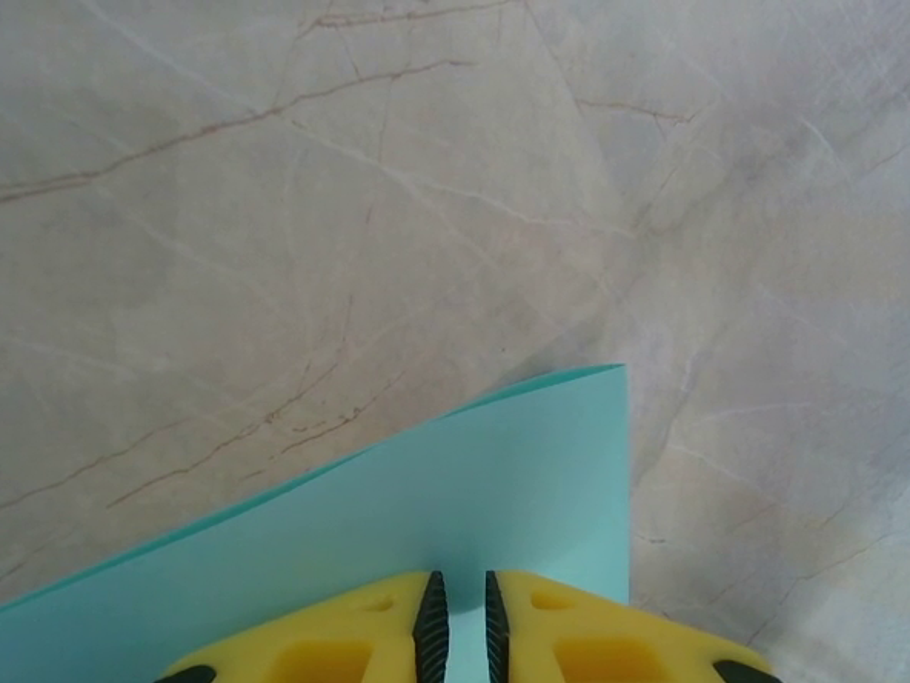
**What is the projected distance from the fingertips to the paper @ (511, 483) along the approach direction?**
10 millimetres

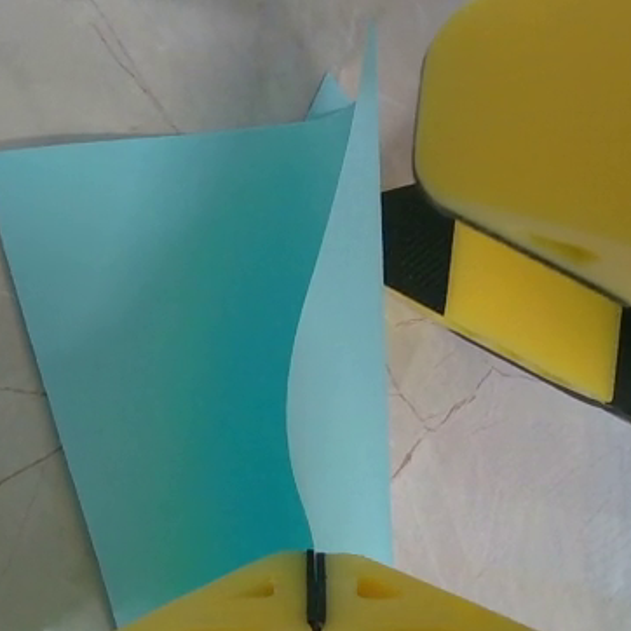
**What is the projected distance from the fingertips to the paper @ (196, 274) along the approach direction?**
36 millimetres

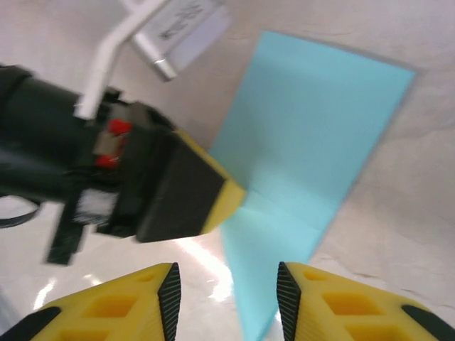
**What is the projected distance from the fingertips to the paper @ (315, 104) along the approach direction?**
104 millimetres

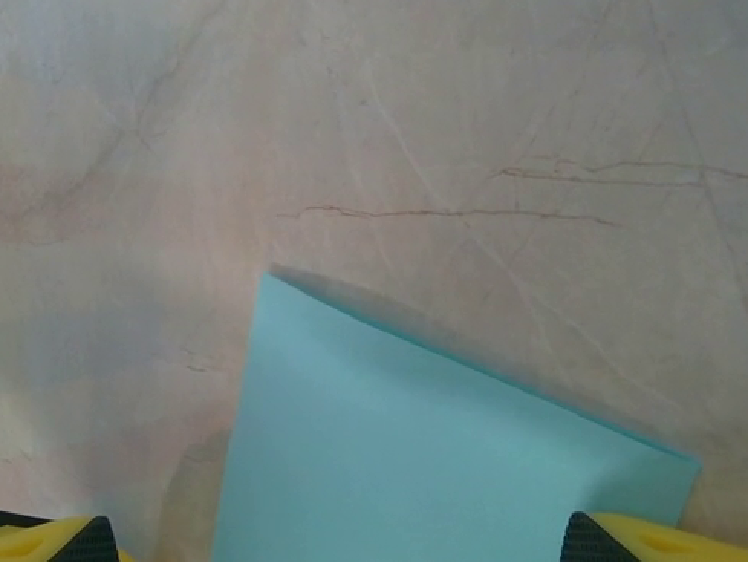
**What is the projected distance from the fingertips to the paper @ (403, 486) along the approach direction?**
25 millimetres

